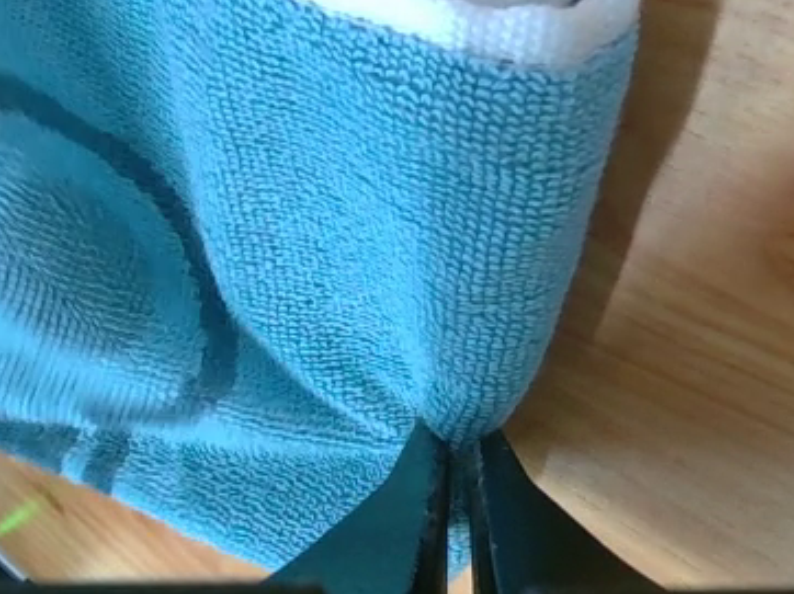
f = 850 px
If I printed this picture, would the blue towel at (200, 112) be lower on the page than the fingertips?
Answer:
No
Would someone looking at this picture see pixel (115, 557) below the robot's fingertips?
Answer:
Yes
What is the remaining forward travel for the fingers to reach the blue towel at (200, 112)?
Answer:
1.8 centimeters
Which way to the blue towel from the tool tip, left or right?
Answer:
Left
